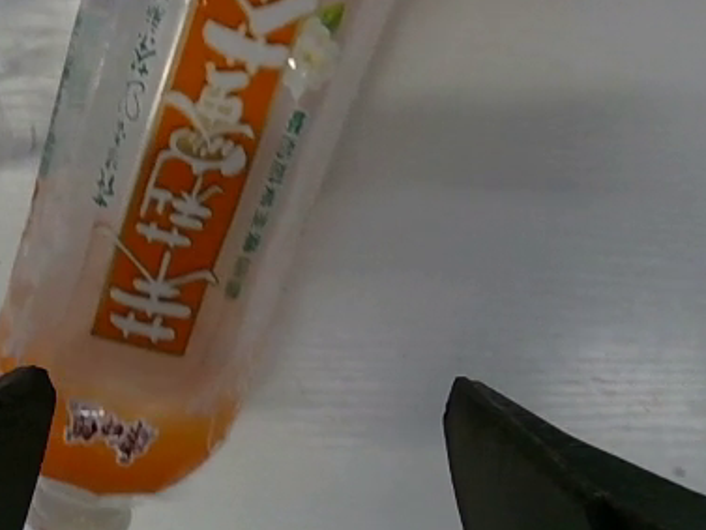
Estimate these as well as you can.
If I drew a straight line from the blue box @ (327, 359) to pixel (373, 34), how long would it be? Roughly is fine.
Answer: I can't tell, because I don't see any blue box.
Would you say pixel (173, 527) sits under 4 inches away from the camera? Yes or no?
Answer: no
Where in the image do you see the orange bottle, and how far from the camera (in inches)?
Answer: (201, 186), 6 inches
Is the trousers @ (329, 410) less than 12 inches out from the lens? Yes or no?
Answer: I don't see the trousers anywhere in the frame.
Could you estimate how far pixel (49, 113) is from the camera? Roughly is fine.
Answer: about 8 inches
